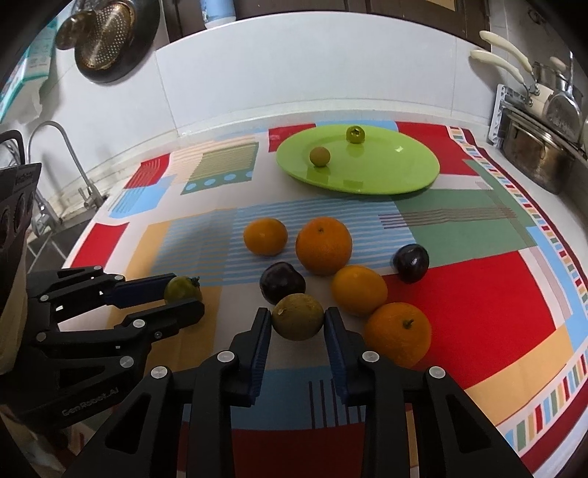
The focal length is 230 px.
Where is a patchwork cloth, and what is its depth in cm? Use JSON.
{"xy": [477, 294], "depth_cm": 13.9}
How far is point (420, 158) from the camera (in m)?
0.257
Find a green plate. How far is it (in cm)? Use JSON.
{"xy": [404, 176], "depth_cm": 23.6}
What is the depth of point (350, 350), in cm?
8.0
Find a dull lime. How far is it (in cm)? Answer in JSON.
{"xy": [297, 316], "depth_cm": 10.9}
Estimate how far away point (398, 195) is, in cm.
23.0
